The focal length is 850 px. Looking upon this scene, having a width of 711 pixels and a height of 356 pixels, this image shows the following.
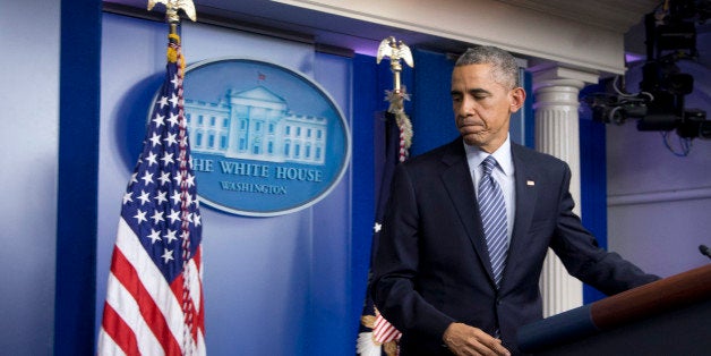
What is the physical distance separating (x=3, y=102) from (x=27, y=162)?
0.25m

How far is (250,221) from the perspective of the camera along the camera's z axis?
4.52 metres

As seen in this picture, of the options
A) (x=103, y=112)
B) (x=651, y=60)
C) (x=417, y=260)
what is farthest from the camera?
(x=651, y=60)

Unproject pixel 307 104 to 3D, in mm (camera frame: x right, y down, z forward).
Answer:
(-270, -409, 4762)

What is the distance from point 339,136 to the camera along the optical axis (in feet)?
16.0

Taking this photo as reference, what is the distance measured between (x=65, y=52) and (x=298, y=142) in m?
1.45

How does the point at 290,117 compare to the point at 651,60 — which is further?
the point at 651,60

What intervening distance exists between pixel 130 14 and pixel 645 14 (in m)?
3.58

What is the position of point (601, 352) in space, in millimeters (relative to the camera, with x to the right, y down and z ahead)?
(355, 251, 1226)

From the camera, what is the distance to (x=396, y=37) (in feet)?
16.6

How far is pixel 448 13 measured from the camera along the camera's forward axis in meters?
5.01

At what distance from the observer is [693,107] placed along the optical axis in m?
7.14

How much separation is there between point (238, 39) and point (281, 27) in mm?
280

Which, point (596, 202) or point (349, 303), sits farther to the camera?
point (596, 202)

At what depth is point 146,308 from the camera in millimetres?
3461

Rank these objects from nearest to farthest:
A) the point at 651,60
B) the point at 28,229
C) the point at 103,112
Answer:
the point at 28,229 → the point at 103,112 → the point at 651,60

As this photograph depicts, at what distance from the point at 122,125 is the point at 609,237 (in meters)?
5.01

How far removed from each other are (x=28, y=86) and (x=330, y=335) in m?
2.27

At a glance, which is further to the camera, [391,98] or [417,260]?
[391,98]

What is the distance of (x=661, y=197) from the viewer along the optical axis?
7.35 meters

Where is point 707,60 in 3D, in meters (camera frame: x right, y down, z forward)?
(2.87, -0.96, 6.94)

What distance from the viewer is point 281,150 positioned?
468cm

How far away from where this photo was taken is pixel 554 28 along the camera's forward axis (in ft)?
18.2
